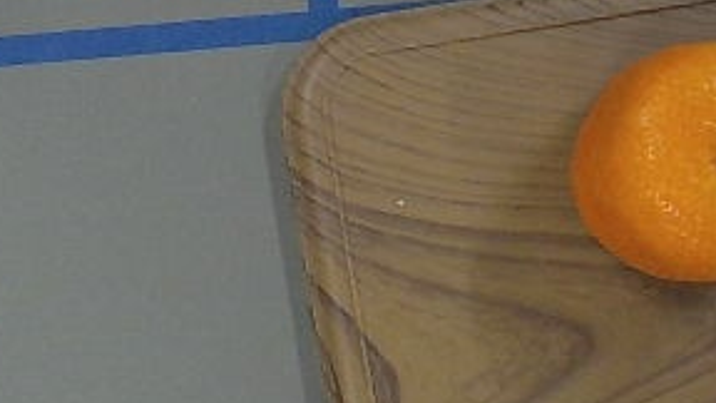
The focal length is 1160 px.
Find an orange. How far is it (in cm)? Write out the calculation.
Location: (699, 165)
Edge pixels: (703, 43), (703, 282)
Span in the image = 282 - 43 = 239 px
Actual span ≈ 6.9 cm
Distance = focal length * actual span / span in the image = 1160 * 6.9 / 239 = 33.5 cm
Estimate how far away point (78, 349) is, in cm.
37.7
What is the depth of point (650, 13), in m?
0.375
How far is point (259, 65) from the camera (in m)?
0.383
